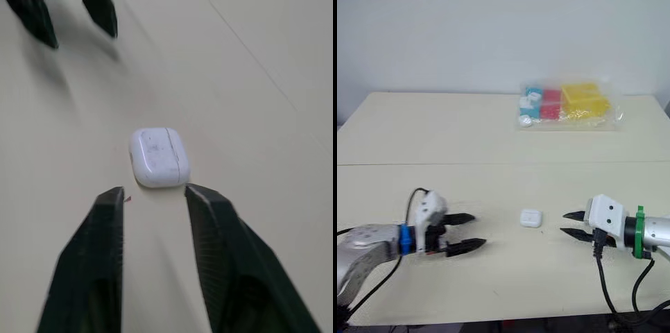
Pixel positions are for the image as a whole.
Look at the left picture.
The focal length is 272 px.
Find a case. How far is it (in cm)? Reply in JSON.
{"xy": [159, 156], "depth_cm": 19.7}
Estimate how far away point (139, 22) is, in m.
0.318
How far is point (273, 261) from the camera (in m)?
0.062
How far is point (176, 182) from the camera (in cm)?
19.4
